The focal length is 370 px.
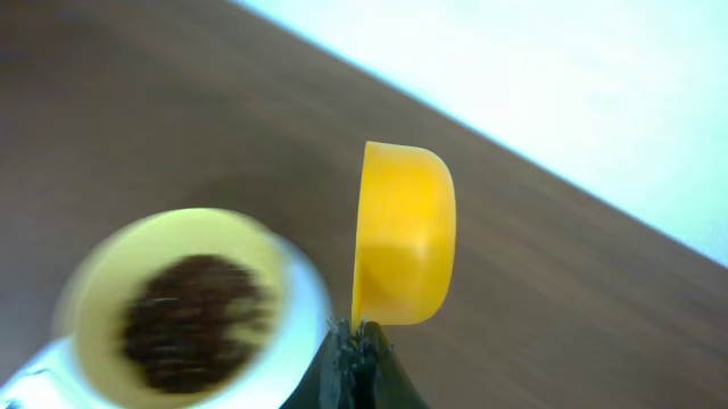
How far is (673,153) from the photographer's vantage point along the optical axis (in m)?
0.336

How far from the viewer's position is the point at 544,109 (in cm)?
38.0

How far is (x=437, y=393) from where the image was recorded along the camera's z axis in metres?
0.278

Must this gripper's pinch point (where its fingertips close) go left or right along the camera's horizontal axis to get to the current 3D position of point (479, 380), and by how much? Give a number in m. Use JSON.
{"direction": "right", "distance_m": 0.093}

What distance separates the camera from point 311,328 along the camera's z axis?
0.835 feet

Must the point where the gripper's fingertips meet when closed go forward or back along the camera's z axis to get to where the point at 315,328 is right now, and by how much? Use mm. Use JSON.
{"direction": "forward", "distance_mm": 161}

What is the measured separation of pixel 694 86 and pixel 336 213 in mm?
315

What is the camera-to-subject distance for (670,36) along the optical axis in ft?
0.927

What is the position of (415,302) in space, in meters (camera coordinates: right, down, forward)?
(0.016, 0.029, 0.107)

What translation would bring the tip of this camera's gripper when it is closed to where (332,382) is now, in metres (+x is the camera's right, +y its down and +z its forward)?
(-0.005, -0.004, -0.032)

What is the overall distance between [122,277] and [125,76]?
294 millimetres

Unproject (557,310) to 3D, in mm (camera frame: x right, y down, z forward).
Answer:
(176, 96, 328)

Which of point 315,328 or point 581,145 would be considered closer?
point 315,328

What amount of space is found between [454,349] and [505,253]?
10.9 centimetres

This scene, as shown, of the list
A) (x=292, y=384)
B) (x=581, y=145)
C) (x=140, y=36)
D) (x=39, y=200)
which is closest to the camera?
(x=292, y=384)

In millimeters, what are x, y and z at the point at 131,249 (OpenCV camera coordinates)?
(-143, 28, 228)

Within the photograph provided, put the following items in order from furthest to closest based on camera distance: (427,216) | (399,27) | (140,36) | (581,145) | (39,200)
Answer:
(140,36) > (399,27) > (581,145) > (39,200) > (427,216)

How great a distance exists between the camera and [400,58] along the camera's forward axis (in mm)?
439

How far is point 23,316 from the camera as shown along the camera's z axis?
27.0 cm

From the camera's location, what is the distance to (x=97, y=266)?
21.4 centimetres

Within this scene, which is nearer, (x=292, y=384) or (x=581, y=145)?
(x=292, y=384)

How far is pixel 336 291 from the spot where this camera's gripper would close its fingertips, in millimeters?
220

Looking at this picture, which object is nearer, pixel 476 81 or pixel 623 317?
pixel 623 317

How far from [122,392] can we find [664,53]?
43.7cm

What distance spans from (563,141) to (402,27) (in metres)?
0.215

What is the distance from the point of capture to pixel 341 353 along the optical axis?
74 millimetres

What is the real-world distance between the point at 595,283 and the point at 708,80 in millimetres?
190
